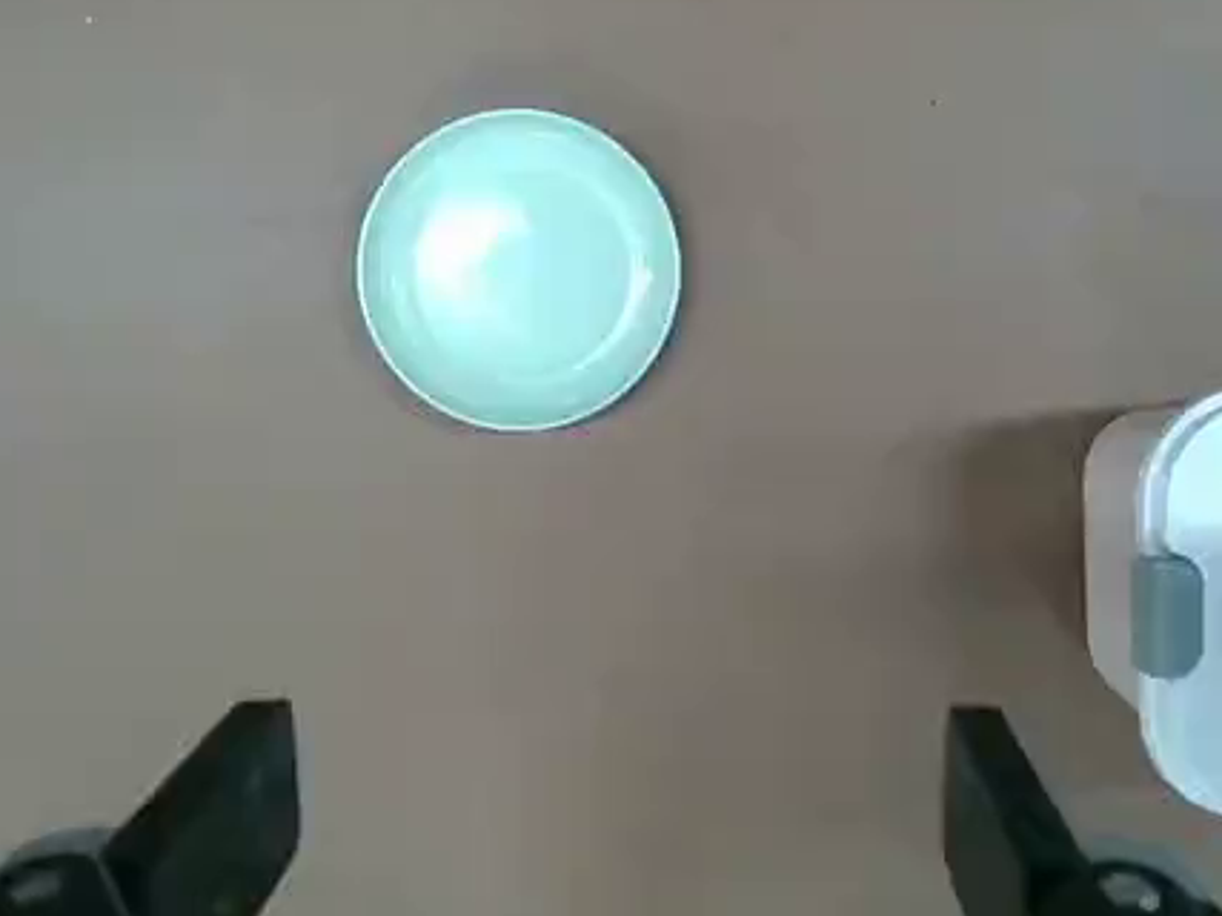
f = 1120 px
Hey, how wide's the green plate?
20.1 cm
Distance of the green plate from the lens?
71.0 cm
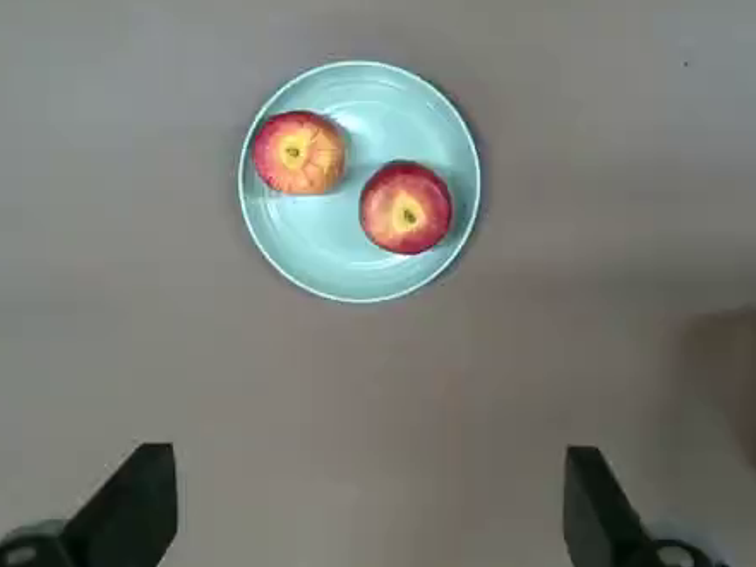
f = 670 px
Distance of the green plate from the lens?
55.8 cm
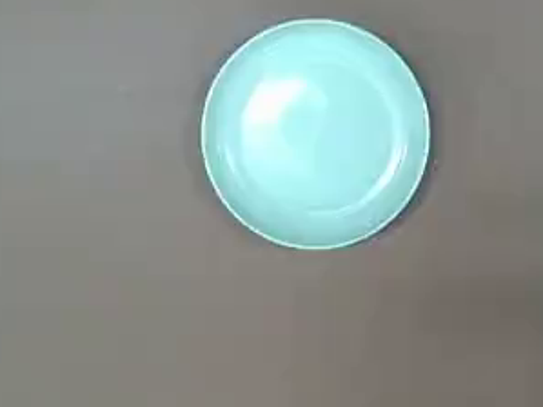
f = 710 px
Distance of the green plate from the lens?
63.2 cm
